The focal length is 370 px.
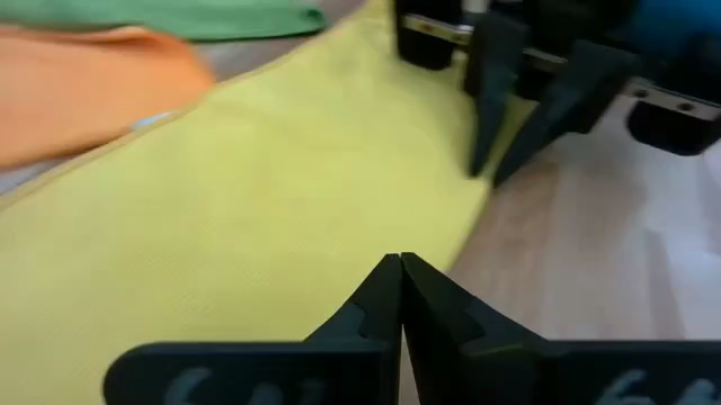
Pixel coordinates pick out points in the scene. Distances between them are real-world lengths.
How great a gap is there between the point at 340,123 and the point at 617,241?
149mm

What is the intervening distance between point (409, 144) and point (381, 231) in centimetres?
6.0

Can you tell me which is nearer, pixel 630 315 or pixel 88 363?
pixel 88 363

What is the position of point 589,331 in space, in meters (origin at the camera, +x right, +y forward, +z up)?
(0.087, 0.139, -0.048)

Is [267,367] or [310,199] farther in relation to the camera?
[310,199]

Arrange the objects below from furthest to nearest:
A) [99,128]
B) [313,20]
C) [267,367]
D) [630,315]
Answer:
1. [313,20]
2. [99,128]
3. [630,315]
4. [267,367]

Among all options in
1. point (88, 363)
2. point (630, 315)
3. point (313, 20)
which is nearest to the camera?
point (88, 363)

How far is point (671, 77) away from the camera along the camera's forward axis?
7.10 inches

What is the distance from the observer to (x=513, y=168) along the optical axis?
7.00 inches

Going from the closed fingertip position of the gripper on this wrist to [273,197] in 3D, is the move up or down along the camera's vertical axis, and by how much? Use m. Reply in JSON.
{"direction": "up", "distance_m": 0.023}

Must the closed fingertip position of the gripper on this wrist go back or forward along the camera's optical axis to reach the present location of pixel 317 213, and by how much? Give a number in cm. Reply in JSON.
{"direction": "forward", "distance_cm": 4.8}

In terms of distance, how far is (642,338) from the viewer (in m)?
0.140

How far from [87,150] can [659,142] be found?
0.297 m

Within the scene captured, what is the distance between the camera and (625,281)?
0.514ft

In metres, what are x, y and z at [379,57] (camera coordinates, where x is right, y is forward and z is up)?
(0.010, 0.243, 0.099)

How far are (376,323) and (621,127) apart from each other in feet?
0.838

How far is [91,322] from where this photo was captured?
11.7 centimetres

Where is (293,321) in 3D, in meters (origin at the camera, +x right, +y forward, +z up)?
(-0.024, 0.126, -0.040)

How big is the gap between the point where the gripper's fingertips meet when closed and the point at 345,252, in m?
0.041

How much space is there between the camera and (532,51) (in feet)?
0.656

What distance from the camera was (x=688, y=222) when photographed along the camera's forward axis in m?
0.187

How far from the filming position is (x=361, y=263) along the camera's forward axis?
0.471 feet

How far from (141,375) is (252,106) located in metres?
0.175

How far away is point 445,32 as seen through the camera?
0.217 m

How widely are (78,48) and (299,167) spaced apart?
159 millimetres

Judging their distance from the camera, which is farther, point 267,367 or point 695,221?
point 695,221

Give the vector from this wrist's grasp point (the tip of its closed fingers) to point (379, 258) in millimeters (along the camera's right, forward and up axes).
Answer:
(-4, 37, -2)
